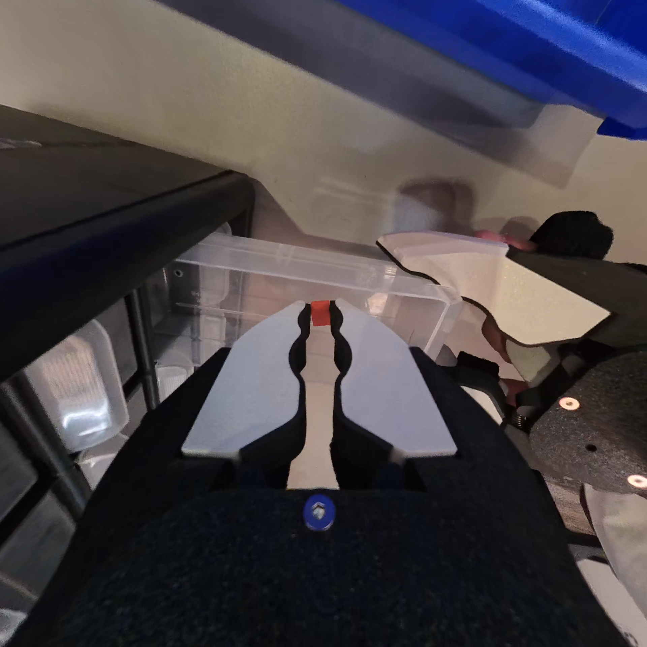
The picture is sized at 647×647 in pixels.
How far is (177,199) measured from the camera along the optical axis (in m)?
0.103

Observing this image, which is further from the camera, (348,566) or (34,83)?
(34,83)

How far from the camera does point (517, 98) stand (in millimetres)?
143

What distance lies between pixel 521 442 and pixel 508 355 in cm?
4.4

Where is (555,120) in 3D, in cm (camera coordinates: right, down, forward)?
(12.5, -11.0, 14.7)

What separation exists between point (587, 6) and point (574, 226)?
0.352 feet

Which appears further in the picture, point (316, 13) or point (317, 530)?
point (316, 13)

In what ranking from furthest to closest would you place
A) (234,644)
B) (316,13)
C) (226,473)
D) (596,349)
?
(316,13), (596,349), (226,473), (234,644)

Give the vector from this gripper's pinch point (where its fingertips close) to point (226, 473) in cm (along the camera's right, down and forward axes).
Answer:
(-2.0, 4.3, -8.3)

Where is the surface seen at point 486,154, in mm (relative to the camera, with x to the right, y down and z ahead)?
(95, -99, 158)

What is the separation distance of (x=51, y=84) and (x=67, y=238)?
0.181 meters

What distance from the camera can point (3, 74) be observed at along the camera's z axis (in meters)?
0.157

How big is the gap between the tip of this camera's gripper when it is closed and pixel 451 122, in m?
0.126

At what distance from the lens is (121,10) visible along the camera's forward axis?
5.44 inches

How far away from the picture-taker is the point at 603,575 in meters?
2.007

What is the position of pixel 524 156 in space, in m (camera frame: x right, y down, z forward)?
(0.116, -0.097, 0.157)

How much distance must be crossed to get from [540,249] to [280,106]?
0.154 metres

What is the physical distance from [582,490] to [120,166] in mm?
661

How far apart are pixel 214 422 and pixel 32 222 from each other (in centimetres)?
6.5

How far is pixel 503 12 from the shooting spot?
0.198ft

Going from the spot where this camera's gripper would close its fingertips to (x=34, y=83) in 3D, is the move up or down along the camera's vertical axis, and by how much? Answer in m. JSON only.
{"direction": "up", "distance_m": 0.131}

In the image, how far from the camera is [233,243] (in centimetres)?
12.4

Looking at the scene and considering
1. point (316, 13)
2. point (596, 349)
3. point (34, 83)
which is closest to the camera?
point (596, 349)

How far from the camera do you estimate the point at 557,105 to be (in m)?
0.143

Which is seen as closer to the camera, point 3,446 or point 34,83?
point 3,446

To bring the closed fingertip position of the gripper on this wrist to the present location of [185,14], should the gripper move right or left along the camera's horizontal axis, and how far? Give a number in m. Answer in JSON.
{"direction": "left", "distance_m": 0.068}

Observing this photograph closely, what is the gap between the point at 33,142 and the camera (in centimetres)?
11.1
